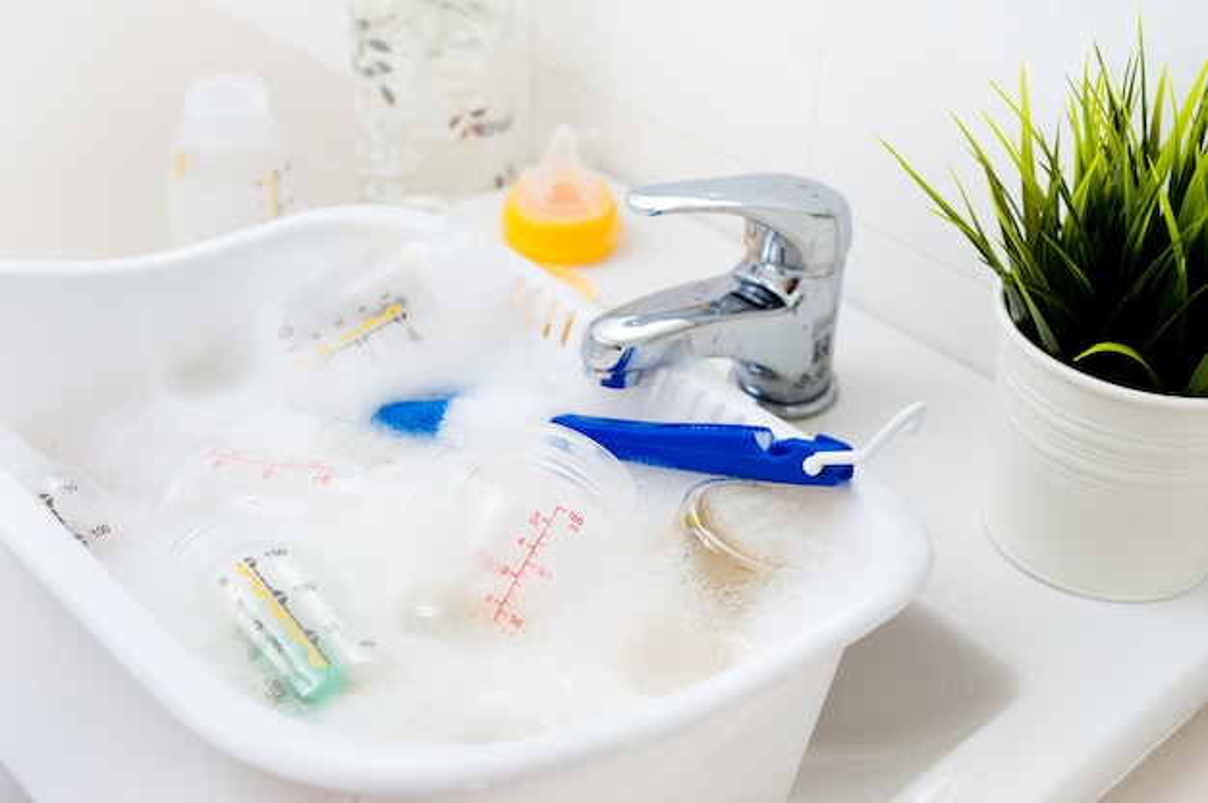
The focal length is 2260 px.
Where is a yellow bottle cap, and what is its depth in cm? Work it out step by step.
Location: (562, 209)
Endpoints: (554, 130), (572, 263)
Size in pixels = √((572 − 554)² + (263 − 130)²) = 134 px
Actual size ≈ 7.3 cm
Depth = focal length × actual size ÷ size in pixels = 2260 × 7.3 ÷ 134 = 123.1 cm
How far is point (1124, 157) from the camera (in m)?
0.932
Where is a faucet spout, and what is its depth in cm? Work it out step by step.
Location: (741, 298)
Endpoints: (603, 385), (848, 228)
Size in pixels = √((848 − 603)² + (385 − 228)²) = 291 px
Actual size ≈ 13.5 cm
Depth = focal length × actual size ÷ size in pixels = 2260 × 13.5 ÷ 291 = 104.8 cm
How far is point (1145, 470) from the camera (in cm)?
94.3
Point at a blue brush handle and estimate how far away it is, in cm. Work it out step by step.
Location: (713, 446)
Endpoints: (550, 419), (851, 466)
Size in pixels = √((851 − 550)² + (466 − 419)²) = 305 px
Actual size ≈ 13.0 cm
Depth = focal length × actual size ÷ size in pixels = 2260 × 13.0 ÷ 305 = 96.3 cm
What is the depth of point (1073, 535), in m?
0.985
